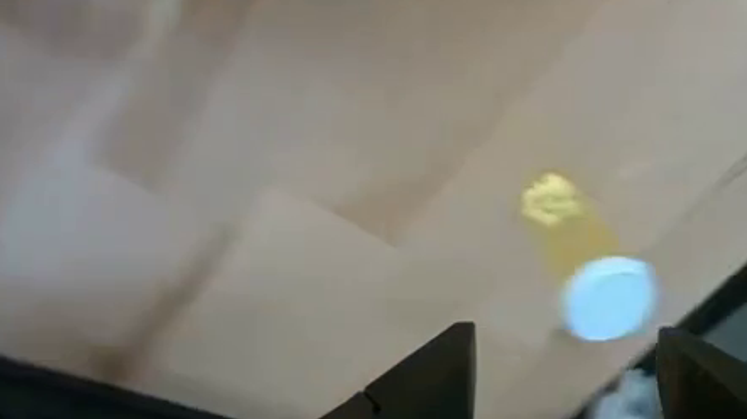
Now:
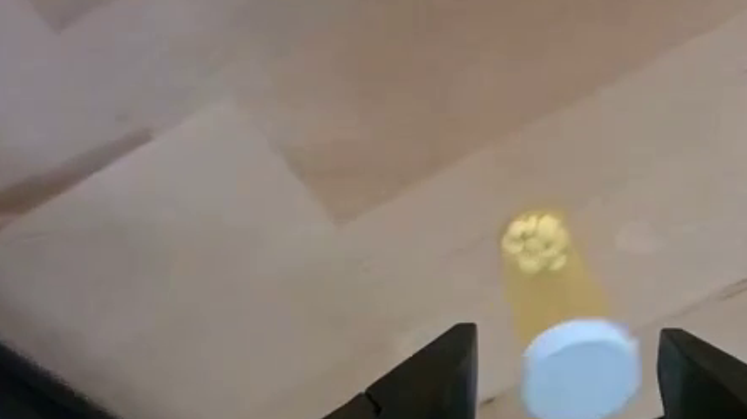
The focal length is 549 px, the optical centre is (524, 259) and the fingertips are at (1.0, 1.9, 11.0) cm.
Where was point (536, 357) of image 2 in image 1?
[570, 297]
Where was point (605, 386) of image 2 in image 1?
[631, 303]
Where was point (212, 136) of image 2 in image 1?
[277, 217]
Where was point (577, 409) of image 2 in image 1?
[615, 326]
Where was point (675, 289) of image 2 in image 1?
[676, 194]
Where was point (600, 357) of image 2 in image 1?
[620, 283]
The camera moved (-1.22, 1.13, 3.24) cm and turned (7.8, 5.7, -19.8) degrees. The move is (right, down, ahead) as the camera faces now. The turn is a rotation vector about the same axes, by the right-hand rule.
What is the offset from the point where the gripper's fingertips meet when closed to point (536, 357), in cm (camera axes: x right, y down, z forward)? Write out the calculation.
Same point in image 1: (570, 297)
Lens distortion: small
Without the rotation = (570, 297) rotated by (-7.8, -5.7, 19.8) degrees = (488, 376)
Disparity in x = 488 - 536 = -48 px
Pixels from centre = 488 - 524 = -36 px
Depth = (focal length * move right - pixels from centre * move ahead) / disparity = (549 * (-1.22) - (-36) * 3.24) / (-48) = (-669.78 - (-116.64)) / (-48) = -553.14 / (-48) = 11.5 cm
Right of the camera = (x - centre x) * depth / focal length = (536 - 524) * 11.5 / 549 = 0.3 cm
Down from the camera = (y - centre y) * depth / focal length = (357 - 259) * 11.5 / 549 = 2.1 cm
Offset = (right, down, depth) - fingertips = (0.3, 2.1, 11.5) - (1.0, 1.9, 11.0) = (-0.7, 0.2, 0.5) cm
Would closing now pinch that exact spot? yes
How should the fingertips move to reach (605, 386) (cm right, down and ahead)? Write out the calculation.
Same point in image 1: (631, 303)
Lens distortion: small
Without the rotation = (631, 303) rotated by (-7.8, -5.7, 19.8) degrees = (544, 402)
Disparity in x = 544 - 605 = -61 px
Pixels from centre = 544 - 524 = 20 px
Depth = (focal length * move right - pixels from centre * move ahead) / disparity = (549 * (-1.22) - 20 * 3.24) / (-61) = (-669.78 - 64.8) / (-61) = -734.58 / (-61) = 12.0 cm
Right of the camera = (x - centre x) * depth / focal length = (605 - 524) * 12.0 / 549 = 1.8 cm
Down from the camera = (y - centre y) * depth / focal length = (386 - 259) * 12.0 / 549 = 2.8 cm
Offset = (right, down, depth) - fingertips = (1.8, 2.8, 12.0) - (1.0, 1.9, 11.0) = (0.8, 0.9, 1.0) cm
Would closing now pinch that exact spot? maybe
